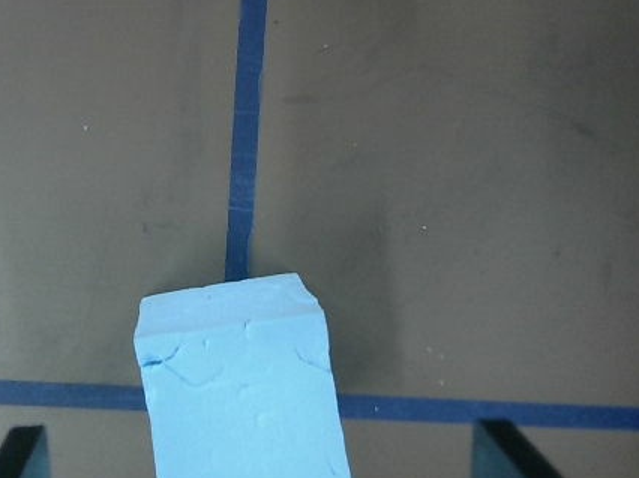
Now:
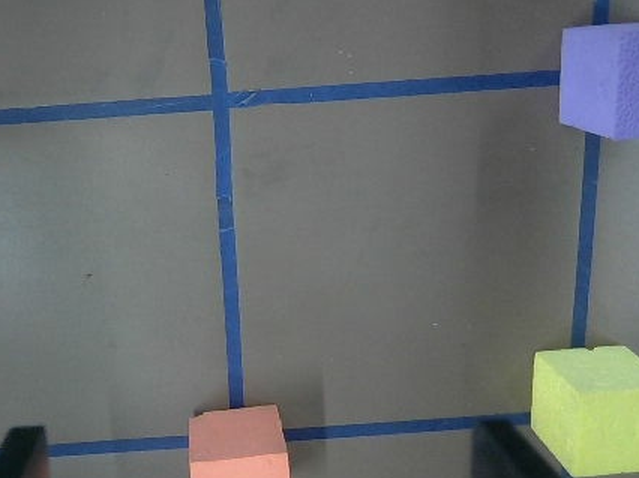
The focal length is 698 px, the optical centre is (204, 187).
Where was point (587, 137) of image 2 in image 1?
out of view
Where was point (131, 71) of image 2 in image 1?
[91, 340]
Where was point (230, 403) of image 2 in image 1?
out of view
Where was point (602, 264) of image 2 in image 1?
out of view
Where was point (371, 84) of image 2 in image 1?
[476, 406]
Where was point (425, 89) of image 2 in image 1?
[560, 423]
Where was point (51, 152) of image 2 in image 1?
out of view
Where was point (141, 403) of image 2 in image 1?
out of view
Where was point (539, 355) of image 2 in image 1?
out of view
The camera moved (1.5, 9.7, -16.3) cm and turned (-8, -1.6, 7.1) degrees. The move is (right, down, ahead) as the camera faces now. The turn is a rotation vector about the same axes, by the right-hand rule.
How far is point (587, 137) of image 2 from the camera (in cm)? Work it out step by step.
Same point in image 1: out of view, so can't triangulate
Estimated depth ≈ 44.7 cm
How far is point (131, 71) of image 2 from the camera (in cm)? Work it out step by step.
Same point in image 1: (91, 340)
Lens distortion: small
Without the rotation = (91, 340) rotated by (8, 1.6, -7.1) degrees = (126, 251)
Disparity in y = 251 - 71 = 180 px
Pixels from centre = 251 - 187 = 64 px
Depth = (focal length × move down - pixels from centre × move ahead) / disparity = (698 × 9.7 - 64 × (-16.3)) / 180 = (6770.6 - (-1043.2)) / 180 = 7813.8 / 180 = 43.4 cm
